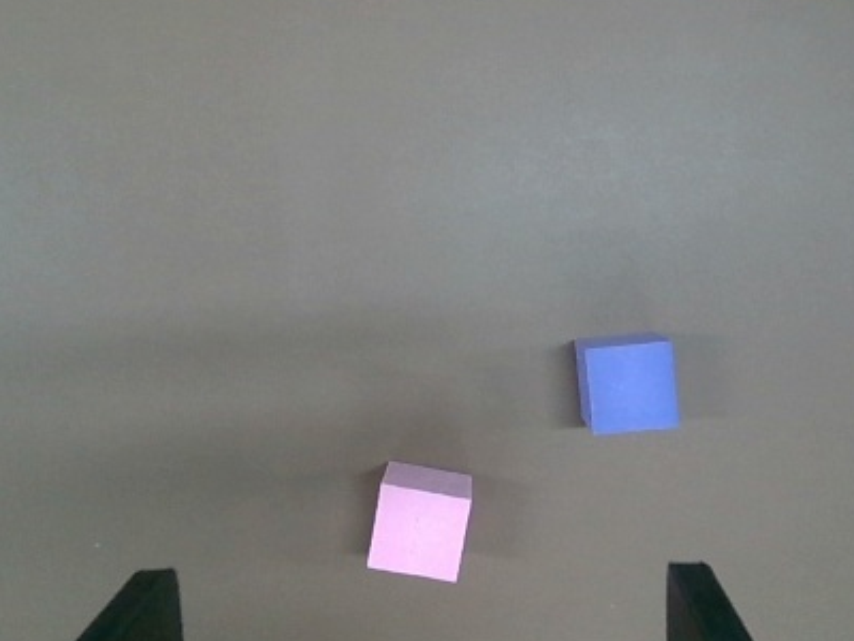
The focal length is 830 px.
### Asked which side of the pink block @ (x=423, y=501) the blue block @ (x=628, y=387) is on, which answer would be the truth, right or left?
right

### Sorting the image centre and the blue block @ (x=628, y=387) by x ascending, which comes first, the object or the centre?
the centre

